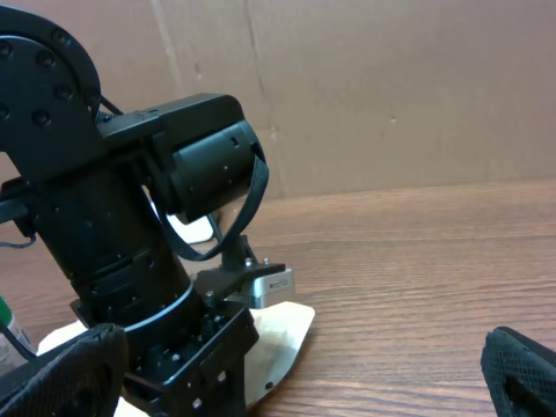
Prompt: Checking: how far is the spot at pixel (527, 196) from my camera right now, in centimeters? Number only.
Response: 51

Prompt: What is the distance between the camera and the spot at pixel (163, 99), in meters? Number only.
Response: 0.64

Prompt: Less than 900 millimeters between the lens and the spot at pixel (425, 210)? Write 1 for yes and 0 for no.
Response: 1

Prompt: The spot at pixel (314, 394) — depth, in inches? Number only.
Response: 12

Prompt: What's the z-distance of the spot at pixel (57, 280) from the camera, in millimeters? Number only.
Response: 549

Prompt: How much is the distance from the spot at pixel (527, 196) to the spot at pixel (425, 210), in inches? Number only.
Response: 6

